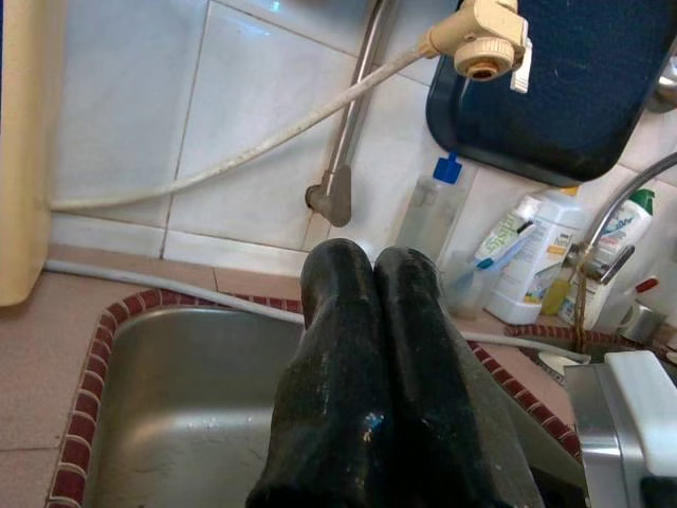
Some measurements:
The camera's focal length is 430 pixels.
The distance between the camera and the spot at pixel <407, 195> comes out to 57 cm.
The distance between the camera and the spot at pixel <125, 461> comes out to 38 cm.
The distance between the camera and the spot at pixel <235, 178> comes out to 48 cm.
